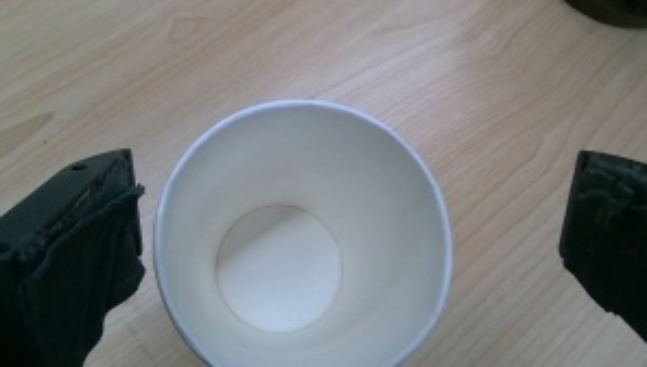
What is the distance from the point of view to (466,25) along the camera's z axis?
255 millimetres

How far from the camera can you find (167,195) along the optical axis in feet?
0.34

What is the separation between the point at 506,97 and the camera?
247 mm

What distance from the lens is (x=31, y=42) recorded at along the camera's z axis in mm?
213

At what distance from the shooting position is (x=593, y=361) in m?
0.22

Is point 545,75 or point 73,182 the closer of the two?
point 73,182

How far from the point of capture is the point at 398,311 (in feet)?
0.45

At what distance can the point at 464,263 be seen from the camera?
21.9 cm

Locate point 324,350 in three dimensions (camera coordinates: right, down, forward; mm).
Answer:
(0, 51, 147)

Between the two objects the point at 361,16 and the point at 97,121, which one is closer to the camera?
the point at 97,121

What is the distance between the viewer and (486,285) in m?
0.22

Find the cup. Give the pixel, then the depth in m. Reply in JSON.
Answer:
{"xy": [304, 247], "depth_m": 0.207}

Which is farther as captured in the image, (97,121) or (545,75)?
(545,75)

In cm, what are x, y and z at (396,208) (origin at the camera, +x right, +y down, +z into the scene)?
(2.2, 0.8, 14.6)

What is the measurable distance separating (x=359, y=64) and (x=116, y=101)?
0.387 feet

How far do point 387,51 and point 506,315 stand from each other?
0.14 m

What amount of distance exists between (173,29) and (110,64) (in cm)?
3.5

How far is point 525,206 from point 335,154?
12.6cm
